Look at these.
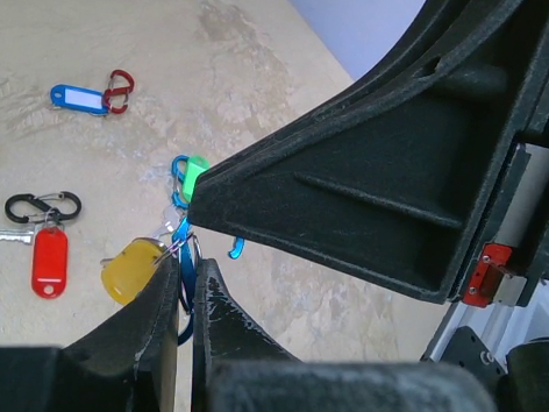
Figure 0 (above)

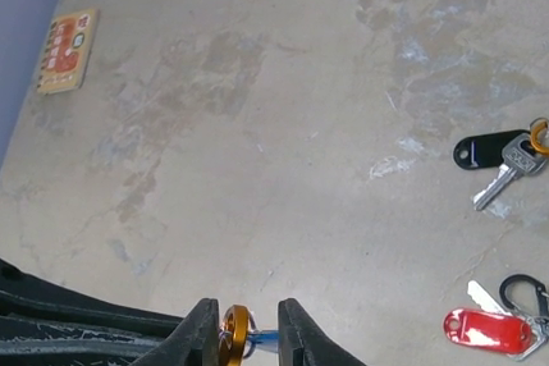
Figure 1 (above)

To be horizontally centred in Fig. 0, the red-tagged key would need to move right.
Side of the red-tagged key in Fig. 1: right.
